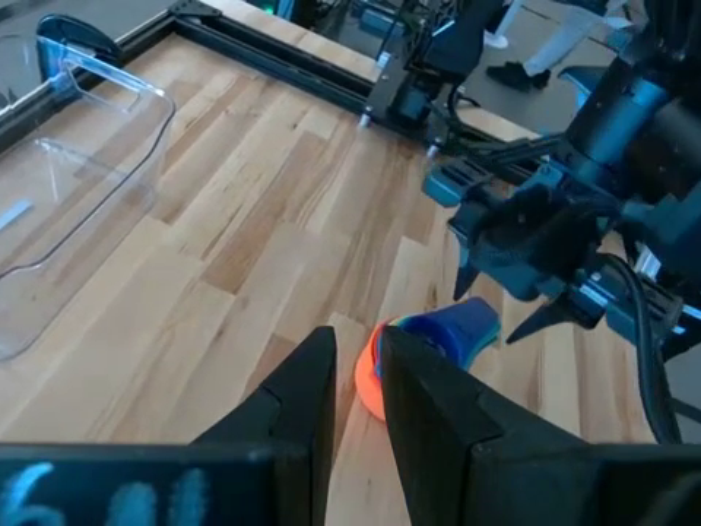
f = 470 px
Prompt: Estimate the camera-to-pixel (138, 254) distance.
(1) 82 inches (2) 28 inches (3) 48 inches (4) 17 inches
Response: 4

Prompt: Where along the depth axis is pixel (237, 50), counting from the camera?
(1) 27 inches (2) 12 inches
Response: 1

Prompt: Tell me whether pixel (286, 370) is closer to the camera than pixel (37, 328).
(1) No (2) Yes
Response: 2

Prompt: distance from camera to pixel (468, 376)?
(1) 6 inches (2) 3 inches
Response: 2

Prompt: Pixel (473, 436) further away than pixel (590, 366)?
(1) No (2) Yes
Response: 1

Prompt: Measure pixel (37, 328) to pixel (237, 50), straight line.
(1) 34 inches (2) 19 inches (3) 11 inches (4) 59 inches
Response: 2

